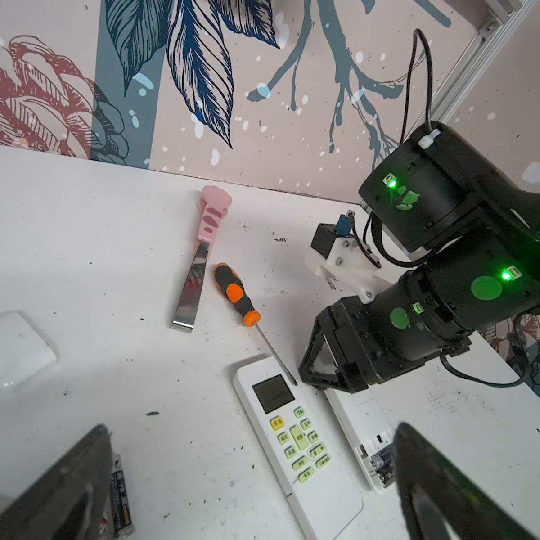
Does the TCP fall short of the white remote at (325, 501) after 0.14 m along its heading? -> No
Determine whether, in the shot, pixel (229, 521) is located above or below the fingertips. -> Pixel (229, 521) appears below the fingertips in the shot.
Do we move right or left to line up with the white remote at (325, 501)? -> For the white remote at (325, 501), it's right.
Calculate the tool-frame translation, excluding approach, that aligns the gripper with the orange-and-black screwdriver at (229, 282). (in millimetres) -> It's 19 mm left and 81 mm down.
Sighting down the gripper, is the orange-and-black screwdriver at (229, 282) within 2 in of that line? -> No
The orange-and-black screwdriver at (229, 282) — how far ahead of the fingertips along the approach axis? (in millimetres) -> About 232 mm along the axis.
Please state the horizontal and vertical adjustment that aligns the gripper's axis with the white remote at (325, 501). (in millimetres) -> It's 57 mm right and 158 mm down in the gripper's frame.
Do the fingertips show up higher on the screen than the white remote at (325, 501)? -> Yes.
